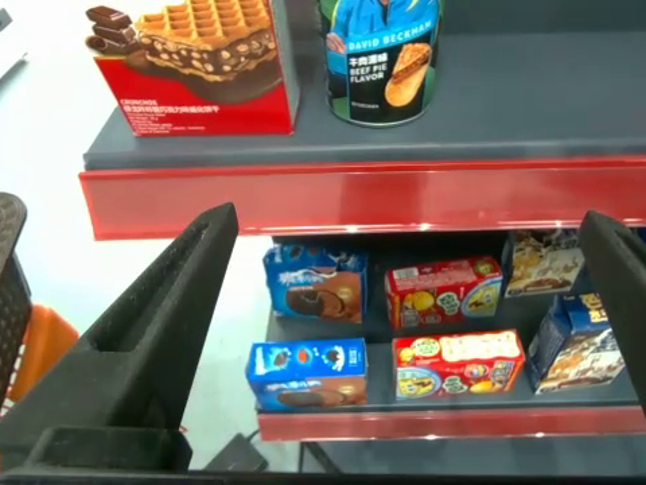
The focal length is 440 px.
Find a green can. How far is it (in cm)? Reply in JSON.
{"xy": [380, 33], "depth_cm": 22.3}
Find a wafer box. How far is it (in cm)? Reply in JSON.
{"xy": [194, 61], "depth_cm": 22.4}
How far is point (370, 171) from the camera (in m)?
0.24
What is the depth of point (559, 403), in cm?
53.6
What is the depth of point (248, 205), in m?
0.25
